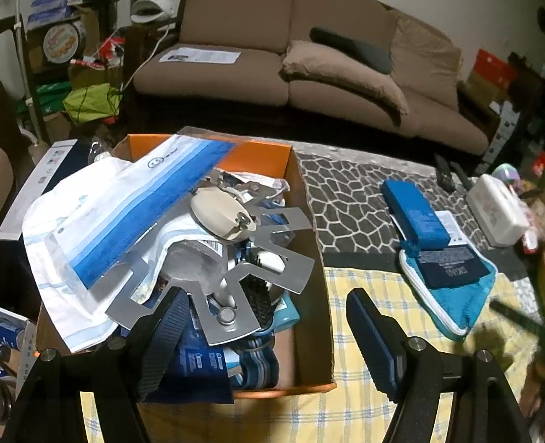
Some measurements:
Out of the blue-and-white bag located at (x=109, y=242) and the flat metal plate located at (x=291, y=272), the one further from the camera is the flat metal plate.
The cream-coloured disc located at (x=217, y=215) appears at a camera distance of 20 centimeters.
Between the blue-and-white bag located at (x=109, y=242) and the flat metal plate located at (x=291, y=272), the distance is 15 centimeters.
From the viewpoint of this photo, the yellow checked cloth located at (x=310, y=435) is 19 centimeters away.
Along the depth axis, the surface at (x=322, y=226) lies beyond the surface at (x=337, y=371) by 14 centimeters.
